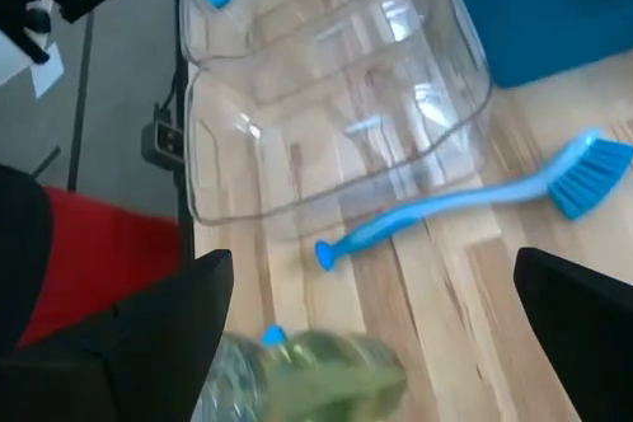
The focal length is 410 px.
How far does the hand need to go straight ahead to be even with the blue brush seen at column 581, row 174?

about 18.7 cm

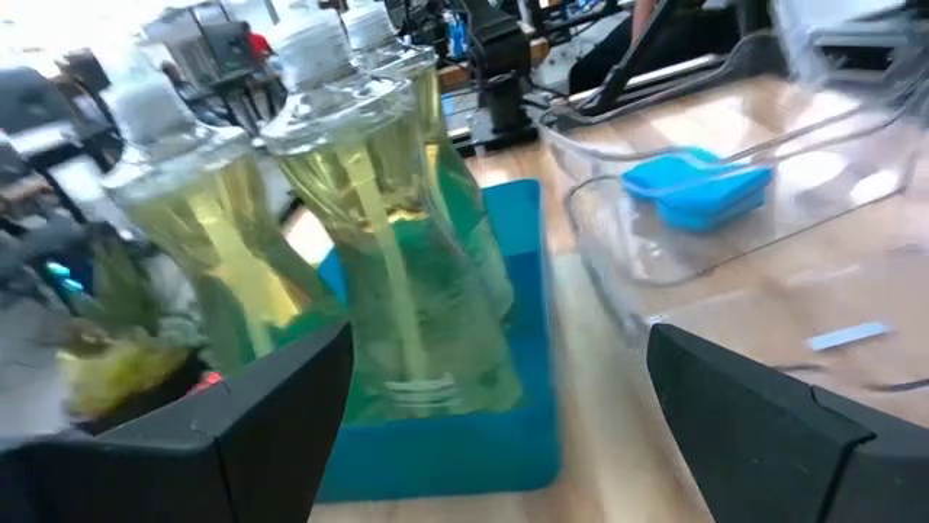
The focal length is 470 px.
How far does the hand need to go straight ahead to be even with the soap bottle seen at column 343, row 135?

about 7.6 cm

